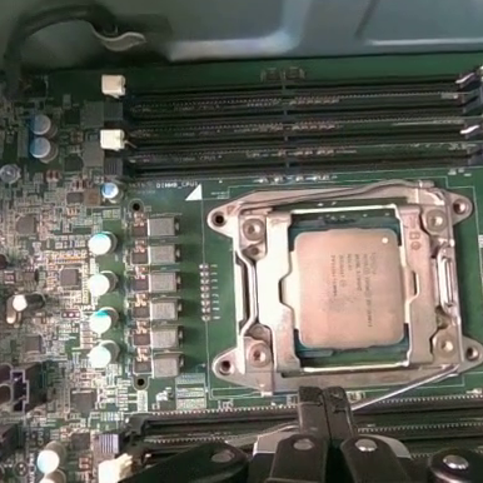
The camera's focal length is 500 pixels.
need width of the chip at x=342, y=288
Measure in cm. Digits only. 4.4
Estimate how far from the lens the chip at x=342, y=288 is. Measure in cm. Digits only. 18.1
